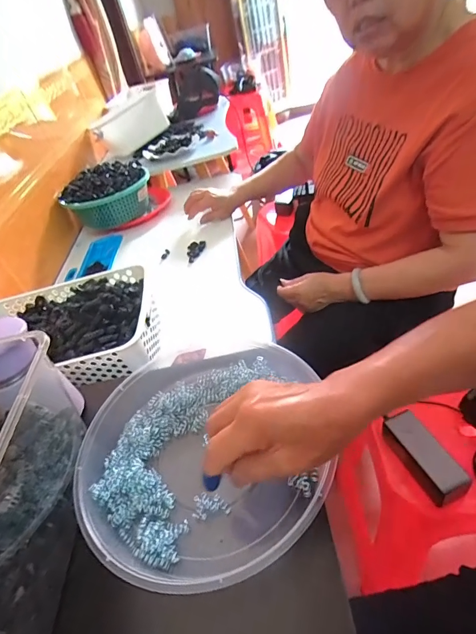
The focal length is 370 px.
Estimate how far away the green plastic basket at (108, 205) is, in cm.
98.9
